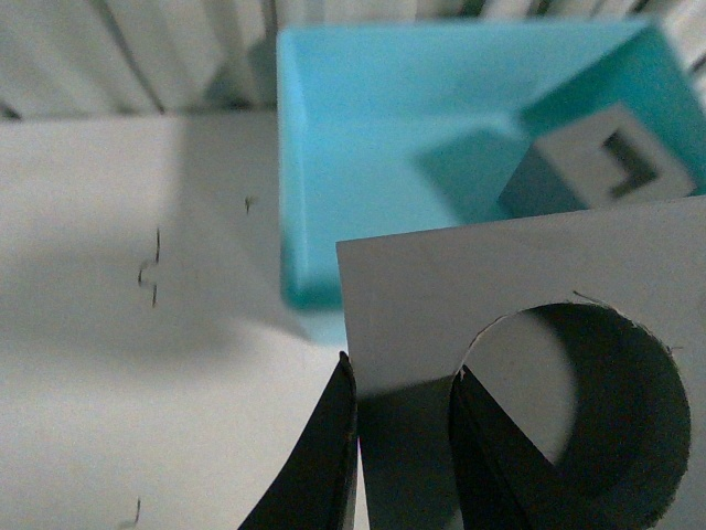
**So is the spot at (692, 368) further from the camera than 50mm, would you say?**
yes

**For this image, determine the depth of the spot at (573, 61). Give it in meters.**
0.392m or so.

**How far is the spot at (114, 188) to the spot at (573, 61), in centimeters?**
About 42.9cm.

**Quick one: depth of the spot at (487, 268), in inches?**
3.9in from the camera.

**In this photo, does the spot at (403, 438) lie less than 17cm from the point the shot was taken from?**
yes

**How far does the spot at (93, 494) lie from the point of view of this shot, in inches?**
That's 11.6in.

